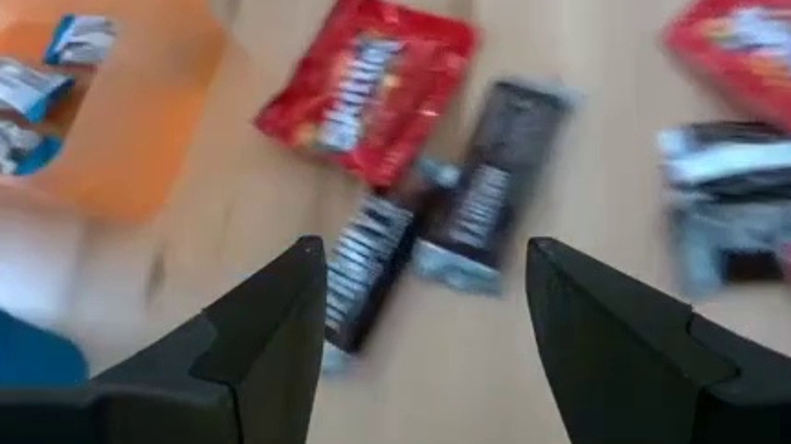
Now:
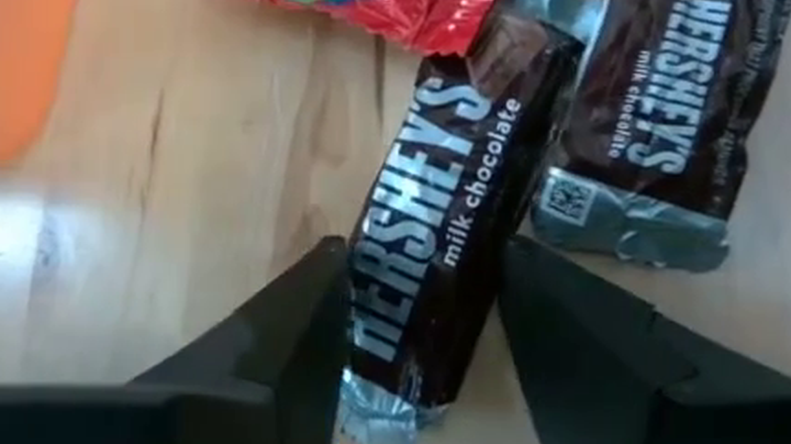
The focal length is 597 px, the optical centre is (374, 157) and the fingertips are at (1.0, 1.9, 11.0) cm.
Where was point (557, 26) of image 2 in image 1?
[432, 178]
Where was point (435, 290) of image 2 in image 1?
[360, 296]
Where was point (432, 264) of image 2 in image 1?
[361, 284]
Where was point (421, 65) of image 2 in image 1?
[369, 189]
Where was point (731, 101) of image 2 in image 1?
[506, 217]
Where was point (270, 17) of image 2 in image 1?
[298, 157]
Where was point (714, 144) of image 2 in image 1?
[497, 235]
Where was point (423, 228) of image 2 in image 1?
[360, 266]
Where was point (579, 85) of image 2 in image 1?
[439, 205]
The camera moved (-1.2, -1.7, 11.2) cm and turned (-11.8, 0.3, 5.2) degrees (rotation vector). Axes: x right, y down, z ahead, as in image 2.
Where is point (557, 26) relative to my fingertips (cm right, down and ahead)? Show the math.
In image 1: (432, 178)
Lens distortion: small
Without the rotation = (432, 178) rotated by (11.8, -0.3, -5.2) degrees = (426, 49)
Shift in x = 426 - 557 = -131 px
Pixels from centre = 426 - 374 = 52 px
Depth = (focal length · move right - pixels from centre · move ahead) / shift = (597 · (-1.2) - 52 · 11.2) / (-131) = (-716.4 - 582.4) / (-131) = -1298.8 / (-131) = 9.9 cm
Right of the camera = (x - centre x) · depth / focal length = (557 - 374) · 9.9 / 597 = 3.0 cm
Down from the camera = (y - centre y) · depth / focal length = (26 - 157) · 9.9 / 597 = -2.2 cm
Offset = (right, down, depth) - fingertips = (3.0, -2.2, 9.9) - (1.0, 1.9, 11.0) = (2.0, -4.1, -1.1) cm
Between the fingers? no
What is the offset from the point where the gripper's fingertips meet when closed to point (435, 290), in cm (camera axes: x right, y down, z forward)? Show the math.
In image 1: (360, 296)
Lens distortion: small
Without the rotation = (360, 296) rotated by (11.8, -0.3, -5.2) degrees = (364, 172)
Shift in y = 172 - 290 = -118 px
Pixels from centre = 172 - 157 = 15 px
Depth = (focal length · move down - pixels from centre · move ahead) / shift = (597 · (-1.7) - 15 · 11.2) / (-118) = (-1014.9 - 168) / (-118) = -1182.9 / (-118) = 10.0 cm
Right of the camera = (x - centre x) · depth / focal length = (435 - 374) · 10.0 / 597 = 1.0 cm
Down from the camera = (y - centre y) · depth / focal length = (290 - 157) · 10.0 / 597 = 2.2 cm
Offset = (right, down, depth) - fingertips = (1.0, 2.2, 10.0) - (1.0, 1.9, 11.0) = (0.0, 0.3, -1.0) cm
Between the fingers? yes
